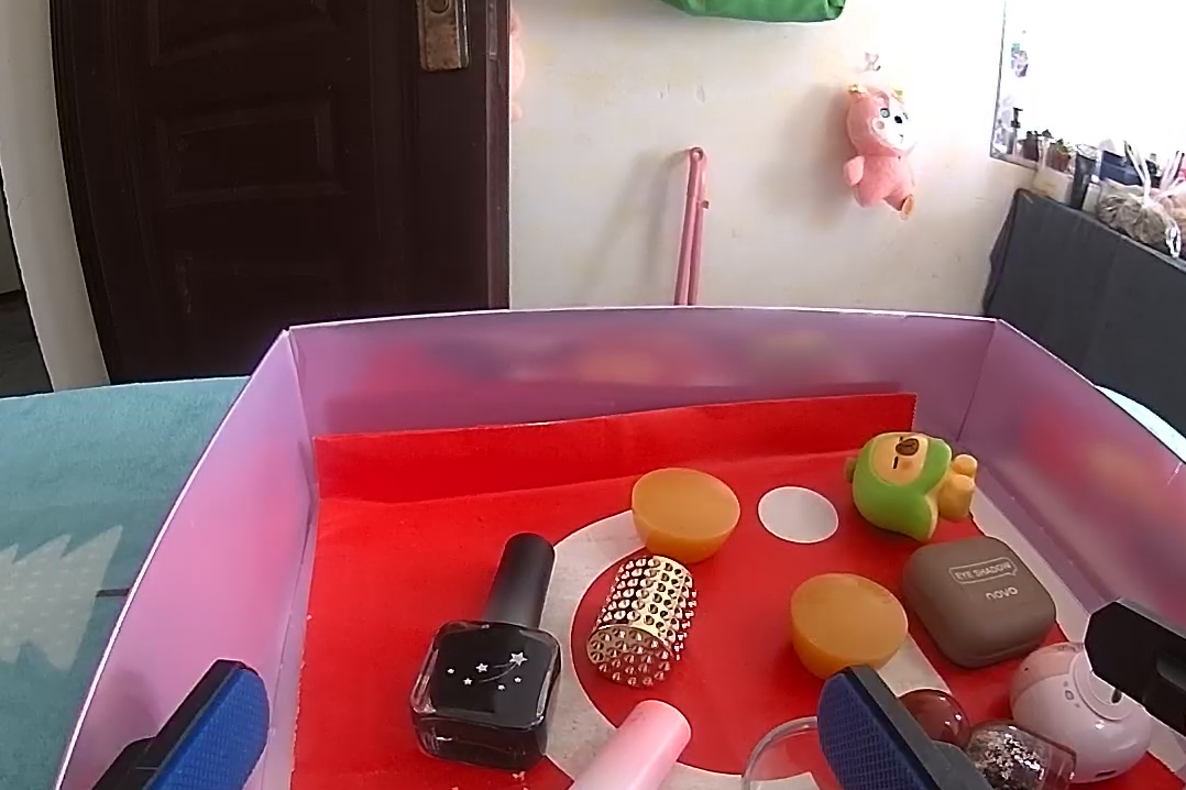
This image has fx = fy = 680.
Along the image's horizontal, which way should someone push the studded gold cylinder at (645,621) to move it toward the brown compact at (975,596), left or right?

right

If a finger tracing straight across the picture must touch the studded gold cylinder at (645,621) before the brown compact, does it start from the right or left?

left

